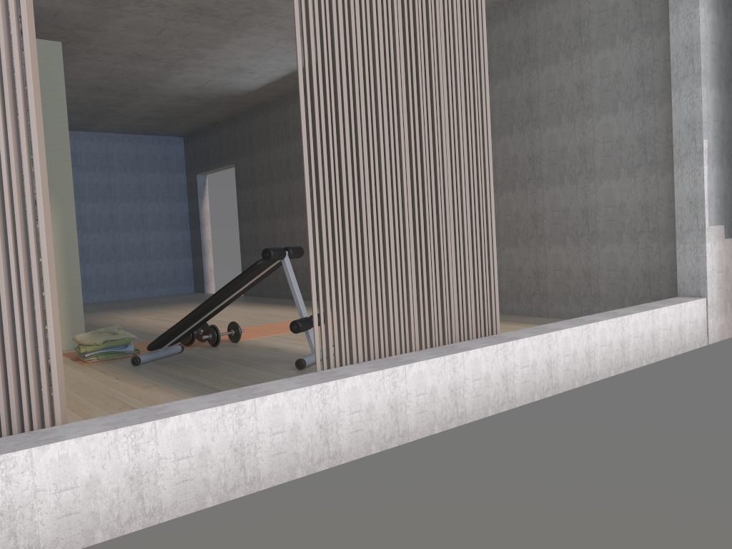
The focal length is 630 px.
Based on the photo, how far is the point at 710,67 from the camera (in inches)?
162

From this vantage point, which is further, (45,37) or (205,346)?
(45,37)

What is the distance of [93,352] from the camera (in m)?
4.54

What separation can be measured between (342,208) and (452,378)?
85cm

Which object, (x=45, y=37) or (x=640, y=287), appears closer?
(x=640, y=287)

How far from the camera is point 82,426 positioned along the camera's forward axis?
73.7 inches

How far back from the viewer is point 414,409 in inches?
99.9

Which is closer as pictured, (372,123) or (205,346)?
(372,123)

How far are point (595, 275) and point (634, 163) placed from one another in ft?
3.03

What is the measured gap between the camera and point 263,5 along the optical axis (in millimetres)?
5295

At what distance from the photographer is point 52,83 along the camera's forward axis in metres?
5.13

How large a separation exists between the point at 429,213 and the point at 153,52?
15.4ft

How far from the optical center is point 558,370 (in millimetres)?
3135

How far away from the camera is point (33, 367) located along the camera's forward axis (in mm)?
1884

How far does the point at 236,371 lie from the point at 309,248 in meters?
1.70

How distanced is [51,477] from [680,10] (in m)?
4.38

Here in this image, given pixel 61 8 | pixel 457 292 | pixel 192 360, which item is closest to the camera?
pixel 457 292

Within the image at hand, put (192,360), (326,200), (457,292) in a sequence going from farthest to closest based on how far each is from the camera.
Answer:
(192,360)
(457,292)
(326,200)

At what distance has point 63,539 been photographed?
174cm

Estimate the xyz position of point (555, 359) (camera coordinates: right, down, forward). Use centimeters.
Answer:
(93, 42, 311)

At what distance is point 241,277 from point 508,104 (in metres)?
3.03

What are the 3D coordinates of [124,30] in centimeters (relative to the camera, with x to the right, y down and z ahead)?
(-217, -220, 570)

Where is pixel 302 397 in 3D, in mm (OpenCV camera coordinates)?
(-223, 427, 2208)
